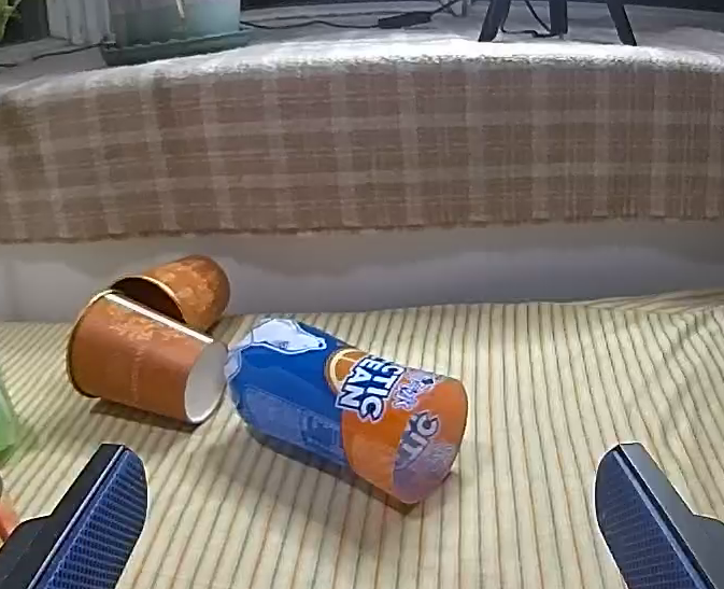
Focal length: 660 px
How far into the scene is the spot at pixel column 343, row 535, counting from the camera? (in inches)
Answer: 12.1
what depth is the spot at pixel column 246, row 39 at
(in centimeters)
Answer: 58.4
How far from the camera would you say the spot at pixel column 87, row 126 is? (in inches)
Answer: 18.9
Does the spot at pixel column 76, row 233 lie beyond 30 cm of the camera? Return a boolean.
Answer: true
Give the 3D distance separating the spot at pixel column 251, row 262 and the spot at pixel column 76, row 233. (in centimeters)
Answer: 15.3
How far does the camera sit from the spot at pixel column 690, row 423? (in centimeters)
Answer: 34.7
